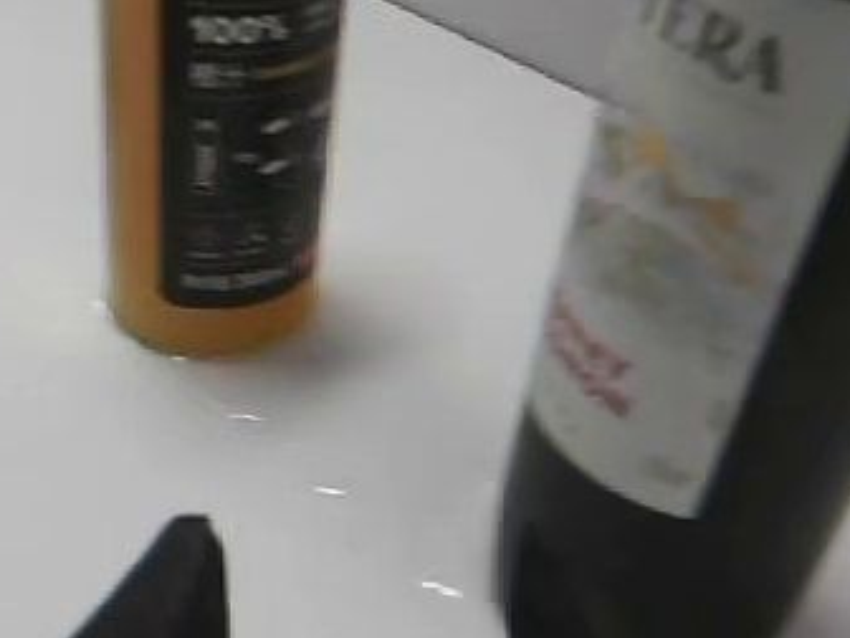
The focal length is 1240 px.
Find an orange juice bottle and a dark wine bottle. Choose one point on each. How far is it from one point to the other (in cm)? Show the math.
Orange juice bottle: pixel (234, 74), depth ≈ 24.1 cm
Dark wine bottle: pixel (788, 224), depth ≈ 16.0 cm
Gap across the image ≈ 8.9 cm
Depth gap = 24.1 - 16.0 = 8.1 cm
Distance = sqrt(gap across the image^2 + depth gap^2) = sqrt(8.9^2 + 8.1^2) = 12.0 cm
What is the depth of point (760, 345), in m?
0.172
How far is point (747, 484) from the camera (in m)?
0.189
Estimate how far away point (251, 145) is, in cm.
25.2
